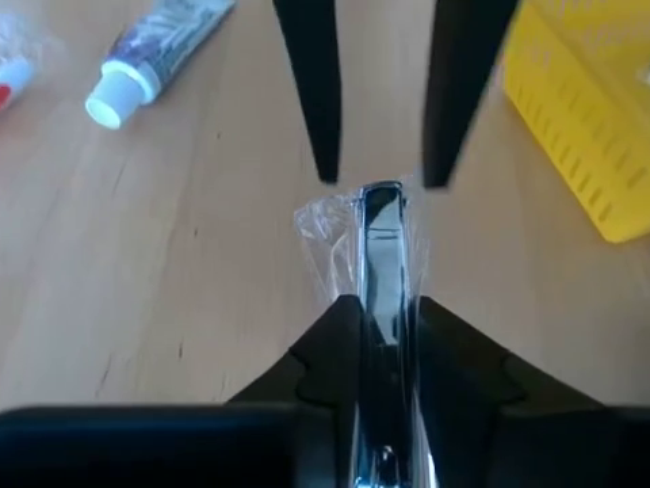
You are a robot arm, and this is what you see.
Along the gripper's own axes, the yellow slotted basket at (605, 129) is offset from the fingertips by 8 cm to the right, 4 cm up and 6 cm forward.
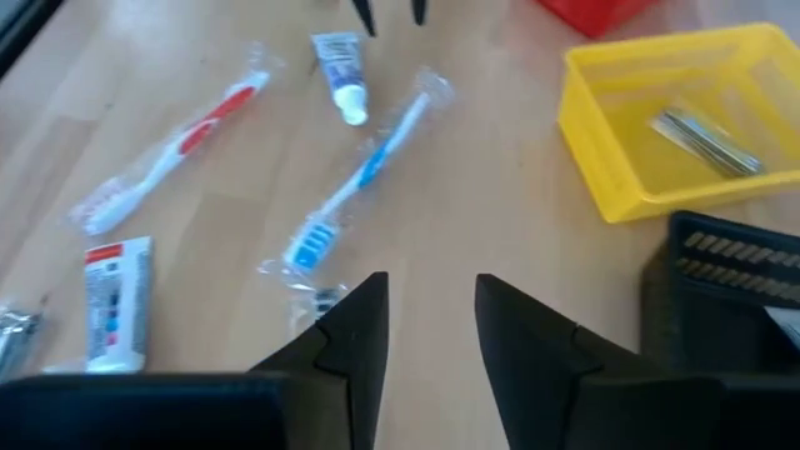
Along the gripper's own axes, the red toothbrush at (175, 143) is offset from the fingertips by 16 cm to the left, 1 cm up and 18 cm forward.
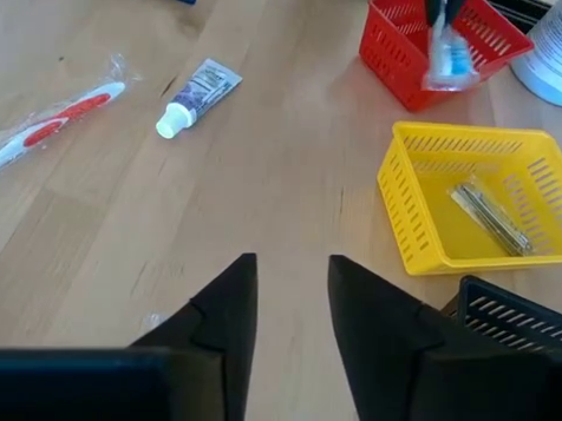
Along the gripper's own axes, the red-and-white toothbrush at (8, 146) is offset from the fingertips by 18 cm to the left, 0 cm up and 16 cm forward.
